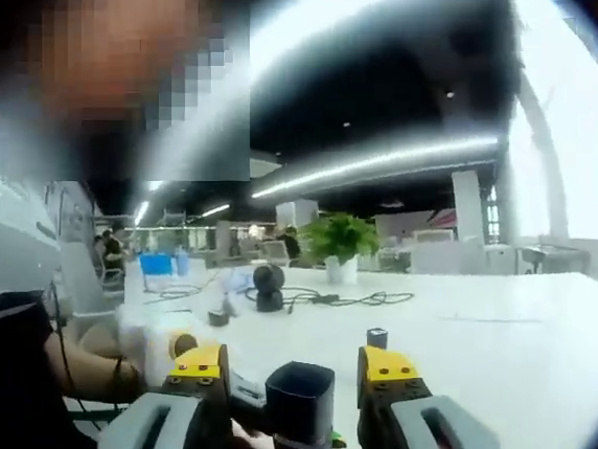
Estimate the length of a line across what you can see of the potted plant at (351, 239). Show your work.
Actual span ≈ 27.3 cm
Opposite edges: (319, 261), (372, 225)
Span in pixels = √((372 − 319)² + (261 − 225)²) = 64 px
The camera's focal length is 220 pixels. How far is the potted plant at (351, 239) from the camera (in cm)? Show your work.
Distance from the camera = focal length × actual span ÷ span in pixels = 220 × 27.3 ÷ 64 = 93.8 cm
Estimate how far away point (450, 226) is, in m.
4.273
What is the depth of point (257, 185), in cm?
512.5
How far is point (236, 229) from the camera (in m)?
5.230
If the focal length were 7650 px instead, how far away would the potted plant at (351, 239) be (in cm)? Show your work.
Distance from the camera = focal length × actual span ÷ span in pixels = 7650 × 27.3 ÷ 64 = 3263.2 cm
